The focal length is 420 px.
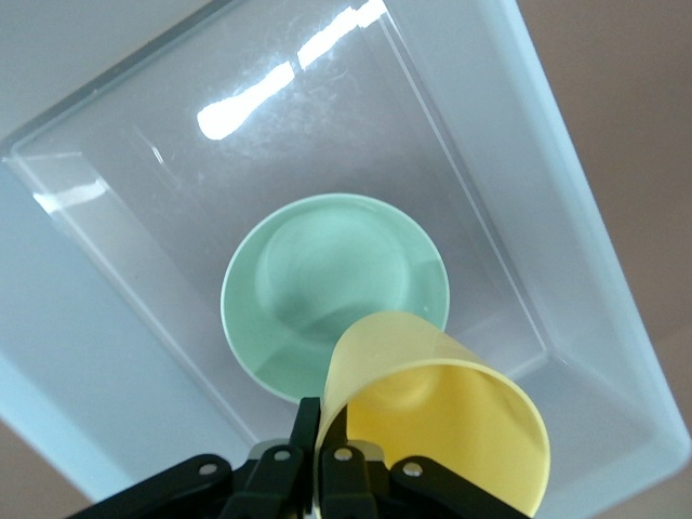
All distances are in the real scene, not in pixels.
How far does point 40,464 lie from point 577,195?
0.36 metres

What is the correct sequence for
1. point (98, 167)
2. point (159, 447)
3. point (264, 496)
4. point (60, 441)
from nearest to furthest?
point (264, 496) → point (60, 441) → point (159, 447) → point (98, 167)

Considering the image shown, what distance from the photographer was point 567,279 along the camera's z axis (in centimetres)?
22.2

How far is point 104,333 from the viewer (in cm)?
22.1

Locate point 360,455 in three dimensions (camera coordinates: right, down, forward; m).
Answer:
(0.003, 0.054, 0.118)

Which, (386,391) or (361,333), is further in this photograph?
(386,391)

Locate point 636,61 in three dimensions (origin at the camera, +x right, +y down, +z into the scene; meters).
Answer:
(0.170, -0.121, 0.247)

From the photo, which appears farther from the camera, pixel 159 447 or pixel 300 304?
pixel 300 304

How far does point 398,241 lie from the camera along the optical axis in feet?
0.84

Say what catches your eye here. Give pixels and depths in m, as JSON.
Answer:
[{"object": "cup", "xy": [431, 422], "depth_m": 0.202}, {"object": "bowl", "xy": [324, 287], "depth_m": 0.264}]

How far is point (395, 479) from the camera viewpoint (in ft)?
0.35

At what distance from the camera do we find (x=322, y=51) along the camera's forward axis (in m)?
0.23

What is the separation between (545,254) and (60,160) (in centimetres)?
27.2

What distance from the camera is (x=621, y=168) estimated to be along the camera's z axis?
0.866 feet

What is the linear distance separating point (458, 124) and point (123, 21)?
17.4 cm

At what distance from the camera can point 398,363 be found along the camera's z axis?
135 millimetres

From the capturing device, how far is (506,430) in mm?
162

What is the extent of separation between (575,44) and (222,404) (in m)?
0.31
